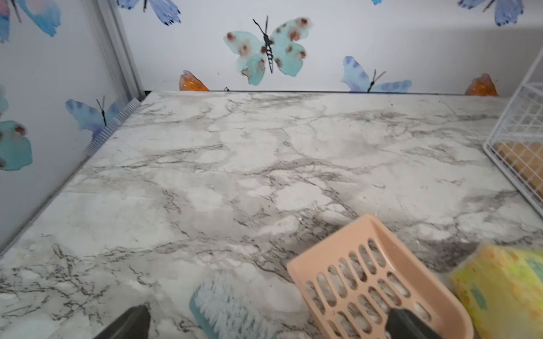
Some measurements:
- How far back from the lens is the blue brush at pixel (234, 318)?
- around 17.1 cm
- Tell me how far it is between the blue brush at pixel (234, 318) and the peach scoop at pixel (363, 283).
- around 9.8 cm
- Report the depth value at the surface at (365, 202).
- around 26.6 cm
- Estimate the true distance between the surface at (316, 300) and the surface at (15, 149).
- around 38.9 cm
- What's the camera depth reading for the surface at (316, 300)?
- around 18.1 cm
